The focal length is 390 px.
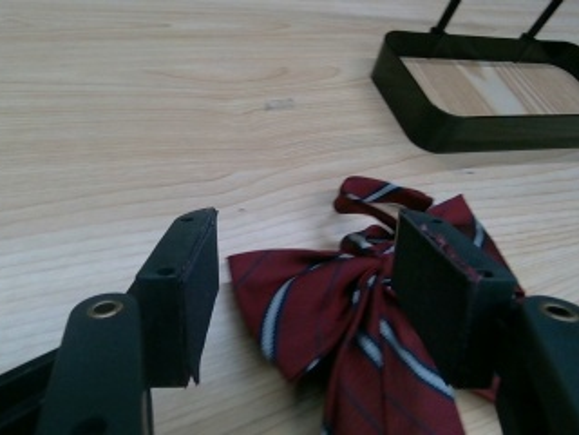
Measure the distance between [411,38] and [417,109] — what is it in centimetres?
8.1

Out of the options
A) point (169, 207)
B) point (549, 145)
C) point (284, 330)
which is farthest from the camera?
point (549, 145)

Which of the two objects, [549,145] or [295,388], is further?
[549,145]

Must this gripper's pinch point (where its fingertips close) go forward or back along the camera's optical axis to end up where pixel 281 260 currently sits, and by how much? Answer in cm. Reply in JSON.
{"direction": "forward", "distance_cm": 5.1}

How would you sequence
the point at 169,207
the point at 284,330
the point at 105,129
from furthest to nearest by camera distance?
the point at 105,129 > the point at 169,207 > the point at 284,330

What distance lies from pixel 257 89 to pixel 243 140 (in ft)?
0.172

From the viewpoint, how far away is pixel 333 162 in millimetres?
237

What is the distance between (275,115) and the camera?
0.824 feet

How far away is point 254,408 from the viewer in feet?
0.478

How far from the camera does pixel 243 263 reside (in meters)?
0.164

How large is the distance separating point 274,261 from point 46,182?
0.118m

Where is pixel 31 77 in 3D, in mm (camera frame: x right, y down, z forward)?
(-153, -83, 224)

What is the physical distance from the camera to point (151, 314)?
72 millimetres

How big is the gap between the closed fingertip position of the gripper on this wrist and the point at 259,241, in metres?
0.080

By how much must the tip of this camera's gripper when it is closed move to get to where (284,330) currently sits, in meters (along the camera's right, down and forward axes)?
(-0.006, 0.033, 0.027)

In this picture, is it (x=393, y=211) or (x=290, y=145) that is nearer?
(x=393, y=211)

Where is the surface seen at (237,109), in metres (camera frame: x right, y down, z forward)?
(-0.033, -0.068, 0.246)

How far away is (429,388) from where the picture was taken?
145 millimetres

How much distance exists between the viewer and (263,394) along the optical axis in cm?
14.9

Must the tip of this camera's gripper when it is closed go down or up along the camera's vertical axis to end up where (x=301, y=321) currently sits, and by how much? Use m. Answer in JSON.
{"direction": "down", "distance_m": 0.030}

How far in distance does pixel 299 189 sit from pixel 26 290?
0.448 feet

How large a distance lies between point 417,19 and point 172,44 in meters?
0.245

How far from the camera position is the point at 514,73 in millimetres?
335

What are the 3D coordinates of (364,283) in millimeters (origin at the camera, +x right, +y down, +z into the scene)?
(29, 26, 156)

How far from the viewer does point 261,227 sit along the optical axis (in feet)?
0.645

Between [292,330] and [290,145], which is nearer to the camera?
[292,330]

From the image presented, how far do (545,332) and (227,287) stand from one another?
0.131m
